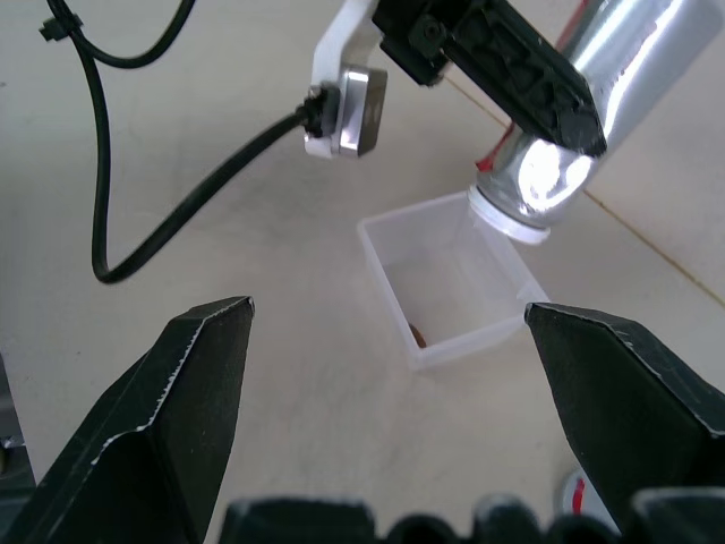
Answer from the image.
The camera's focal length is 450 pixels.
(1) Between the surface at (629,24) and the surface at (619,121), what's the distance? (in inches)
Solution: 1.4 inches
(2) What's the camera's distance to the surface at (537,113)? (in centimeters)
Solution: 17.3 centimeters
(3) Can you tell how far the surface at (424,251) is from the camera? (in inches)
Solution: 11.5 inches
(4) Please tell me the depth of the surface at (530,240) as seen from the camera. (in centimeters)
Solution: 21.0 centimeters
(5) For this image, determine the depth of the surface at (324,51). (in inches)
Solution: 6.9 inches
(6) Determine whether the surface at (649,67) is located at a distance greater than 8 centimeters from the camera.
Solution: Yes
